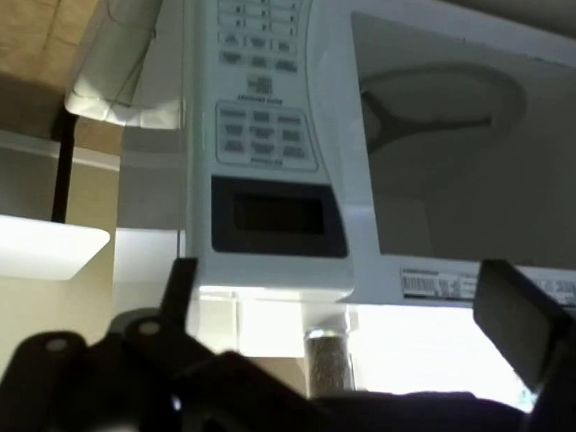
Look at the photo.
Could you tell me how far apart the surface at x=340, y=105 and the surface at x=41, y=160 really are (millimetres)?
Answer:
approx 2475 millimetres
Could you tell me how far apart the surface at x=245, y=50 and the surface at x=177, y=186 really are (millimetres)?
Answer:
approx 103 millimetres
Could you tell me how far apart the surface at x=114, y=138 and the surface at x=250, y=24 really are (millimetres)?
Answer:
approx 2321 millimetres
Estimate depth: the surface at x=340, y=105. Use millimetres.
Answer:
Looks like 406 millimetres.
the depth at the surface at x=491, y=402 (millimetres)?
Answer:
It's 99 millimetres away.
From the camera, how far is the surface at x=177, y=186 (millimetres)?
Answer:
326 millimetres from the camera.
